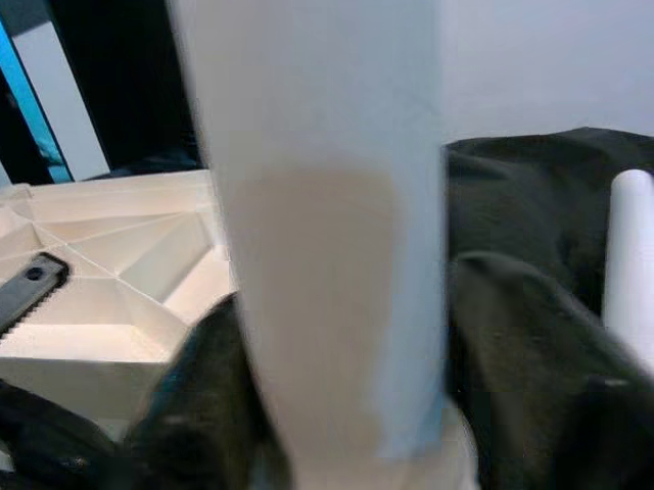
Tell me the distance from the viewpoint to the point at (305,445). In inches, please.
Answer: ~2.6 inches
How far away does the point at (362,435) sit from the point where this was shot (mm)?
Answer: ~65 millimeters
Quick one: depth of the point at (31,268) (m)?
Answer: ~0.126 meters
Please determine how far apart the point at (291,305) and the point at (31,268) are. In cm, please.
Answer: ~11.1 centimeters
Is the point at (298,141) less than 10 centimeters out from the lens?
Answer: yes
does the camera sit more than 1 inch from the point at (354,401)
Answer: yes
